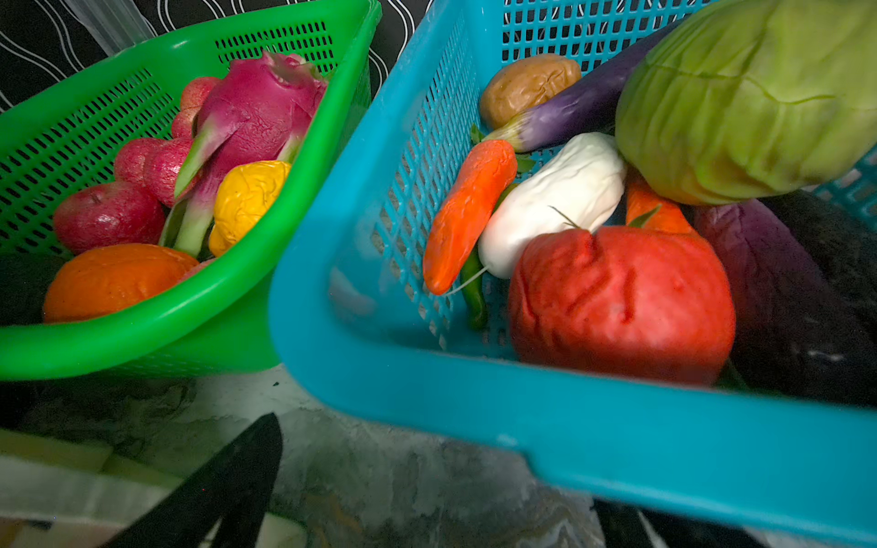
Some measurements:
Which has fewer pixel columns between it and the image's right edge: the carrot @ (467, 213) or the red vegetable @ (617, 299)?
The red vegetable.
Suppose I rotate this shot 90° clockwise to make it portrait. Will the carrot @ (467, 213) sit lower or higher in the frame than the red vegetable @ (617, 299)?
Higher.
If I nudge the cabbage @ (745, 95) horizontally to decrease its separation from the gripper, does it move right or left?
Left.
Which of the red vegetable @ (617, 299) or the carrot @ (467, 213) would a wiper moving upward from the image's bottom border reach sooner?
The red vegetable.
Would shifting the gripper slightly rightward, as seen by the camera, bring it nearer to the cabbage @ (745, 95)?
Yes.
